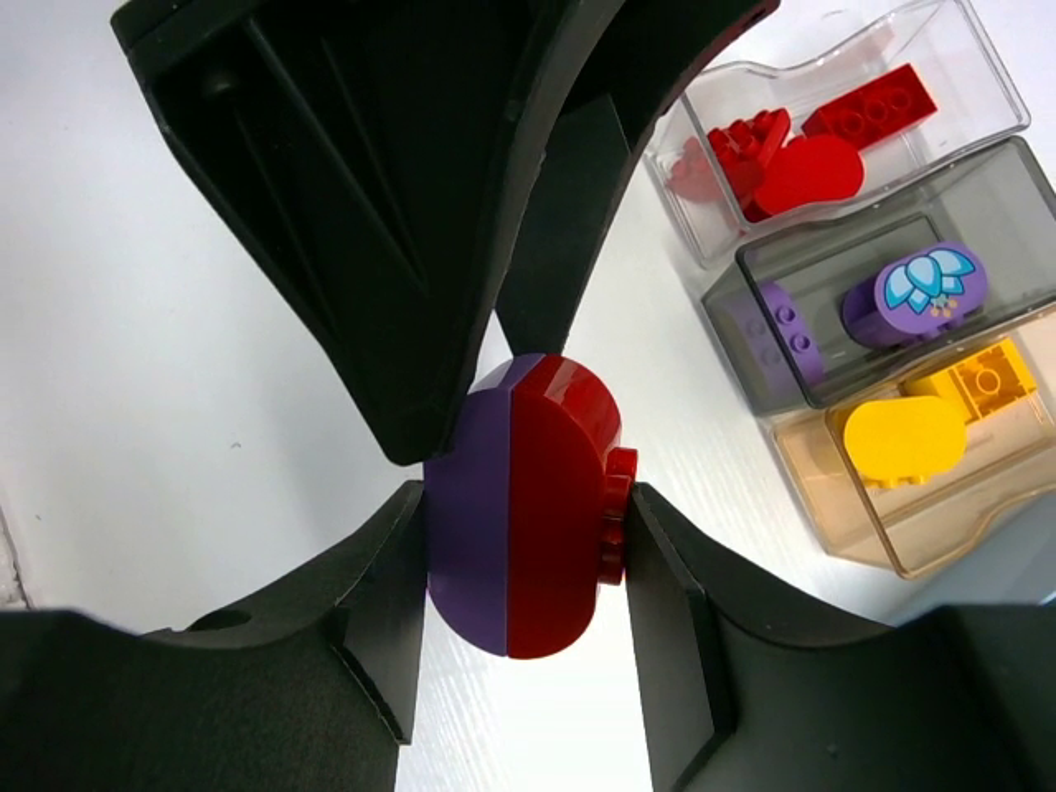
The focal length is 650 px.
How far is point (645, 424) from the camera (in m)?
0.34
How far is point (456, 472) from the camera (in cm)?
13.2
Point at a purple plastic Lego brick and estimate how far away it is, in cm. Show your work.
Position in the image: (467, 482)
Opposite edges: (424, 493), (508, 504)
Apparent span = sqrt((508 - 424)^2 + (504 - 493)^2) = 85 px
Real span ≈ 1.8 cm
Depth = focal length * real span / apparent span = 650 * 1.8 / 85 = 13.8 cm
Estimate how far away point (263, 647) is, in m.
0.06
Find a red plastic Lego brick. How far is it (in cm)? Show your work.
Position in the image: (881, 108)
Opposite edges: (855, 89), (881, 140)
Apparent span = sqrt((881 - 855)^2 + (140 - 89)^2) = 57 px
Real span ≈ 3.2 cm
Depth = focal length * real span / apparent span = 650 * 3.2 / 57 = 36.5 cm
